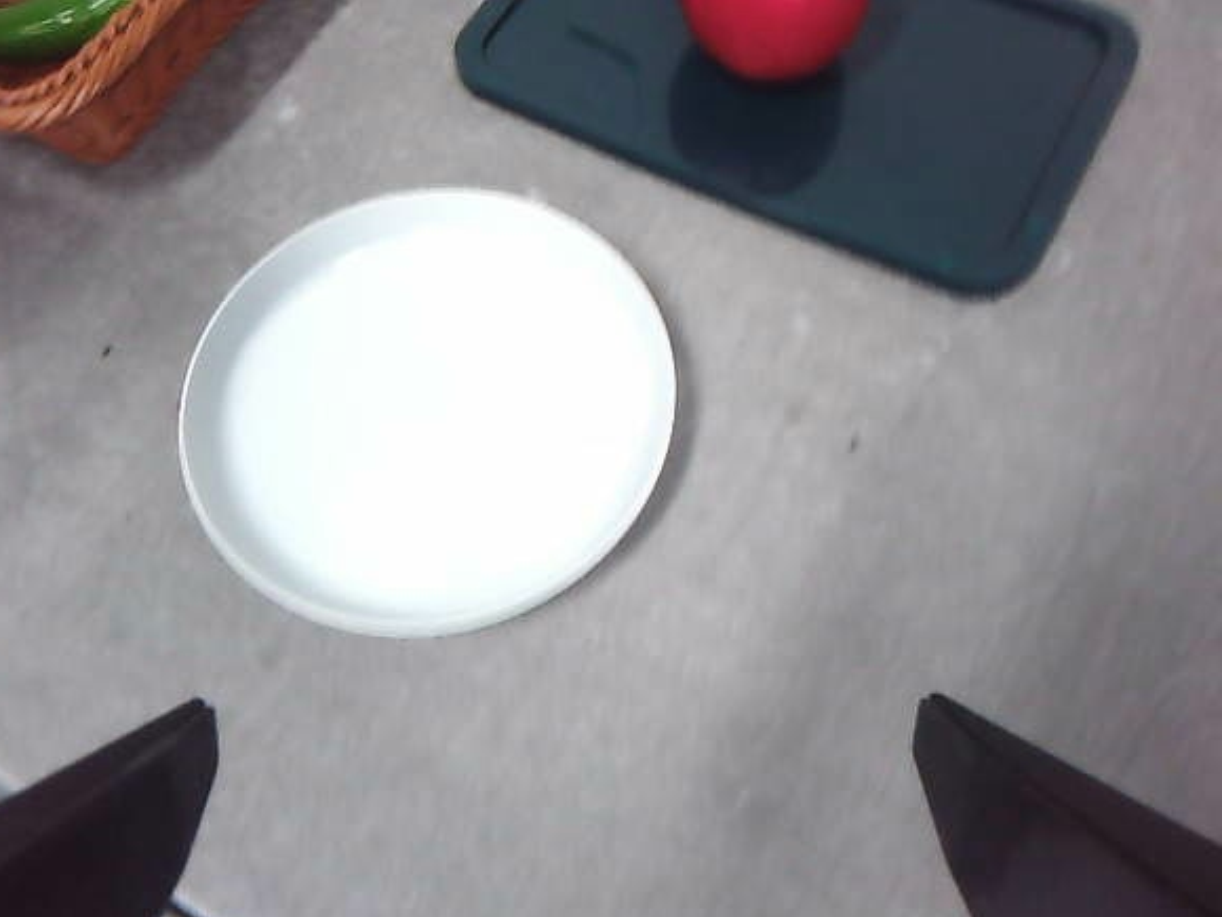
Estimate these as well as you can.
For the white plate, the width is 18.6 cm.
